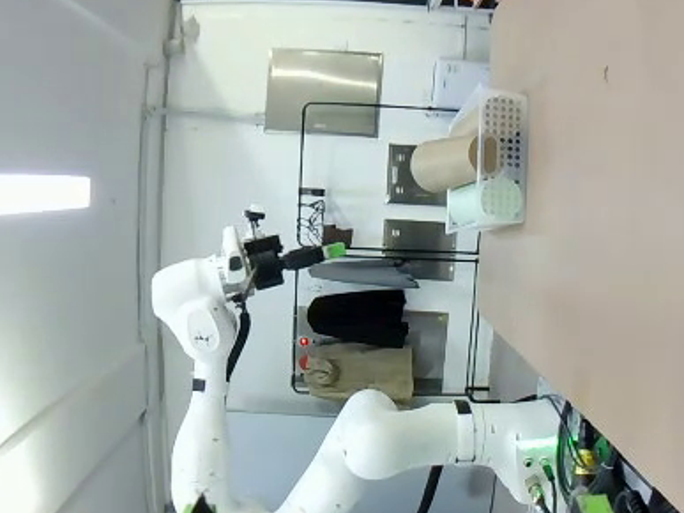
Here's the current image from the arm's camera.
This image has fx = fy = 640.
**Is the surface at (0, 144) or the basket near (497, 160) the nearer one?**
The basket near (497, 160).

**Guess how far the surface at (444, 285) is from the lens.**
421.9 cm.

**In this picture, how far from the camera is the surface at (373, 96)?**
410.4 cm.

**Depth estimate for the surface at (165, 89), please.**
414.1 cm.

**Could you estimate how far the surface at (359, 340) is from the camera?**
418.9 cm.

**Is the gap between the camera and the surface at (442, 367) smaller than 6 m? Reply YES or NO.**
YES.

